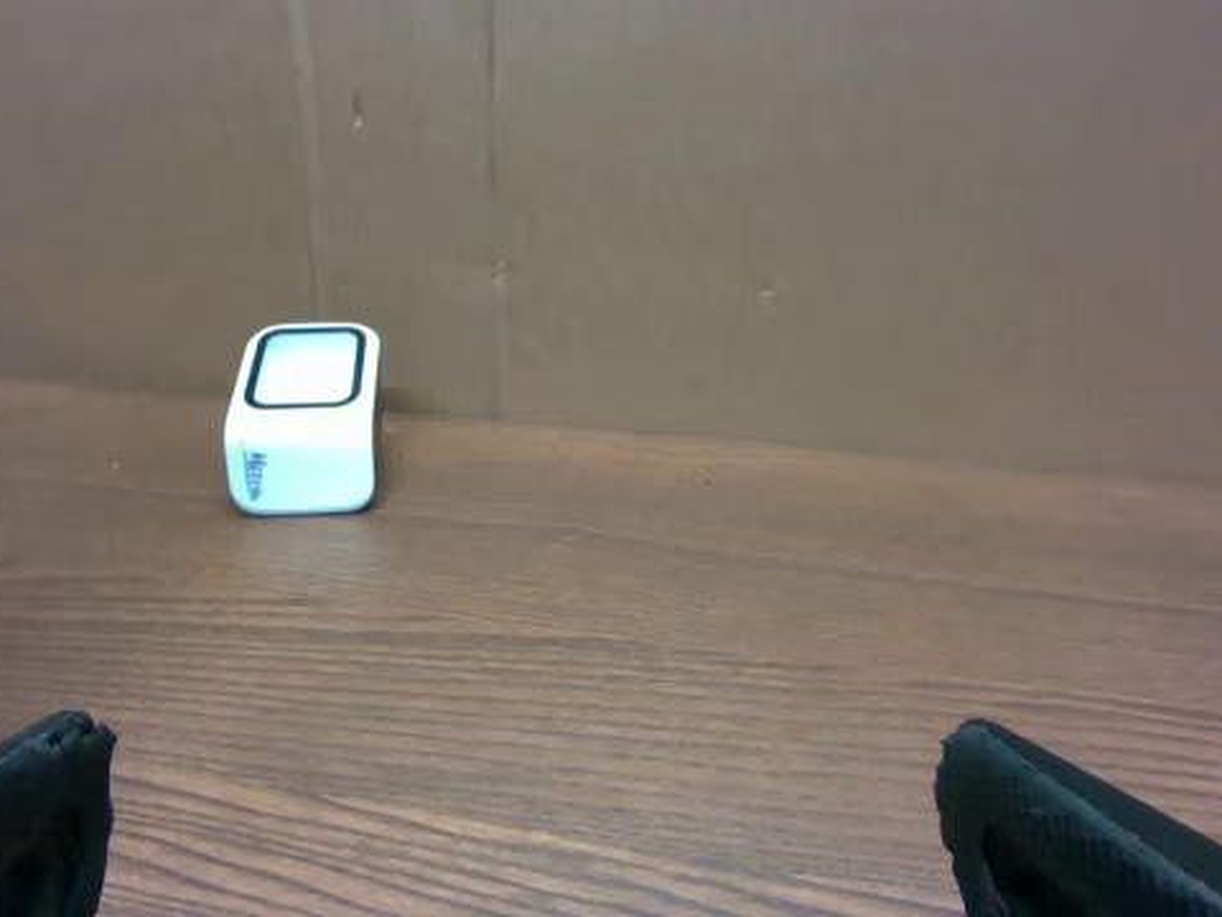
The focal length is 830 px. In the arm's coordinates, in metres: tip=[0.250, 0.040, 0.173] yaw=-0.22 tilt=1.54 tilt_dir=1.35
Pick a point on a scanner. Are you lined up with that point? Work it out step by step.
Scanner: at (304, 421)
Where the gripper would land if it went straight down: below the picture
Gap right in the picture ≈ -0.146 m
Gap up in the picture ≈ 0.387 m
Picture right, in the arm's axes = (cos(yaw), sin(yaw)) = (cos(-0.22), sin(-0.22)) = (0.976, -0.218)
Picture up, in the arm's axes = (-sin(yaw), cos(yaw)) = (0.218, 0.976)
Move = gap right × picture right + gap up × picture up = -0.146 × (0.976, -0.218) + 0.387 × (0.218, 0.976) = (-0.058, 0.410) m
Target = tip + move = (0.250, 0.040) + (-0.058, 0.410) = (0.192, 0.450) m
Distance to move = √((-0.058)² + 0.410²) = 0.414 m
Lined up (within 0.02 m)? 0.414 ≥ 0.02, so no
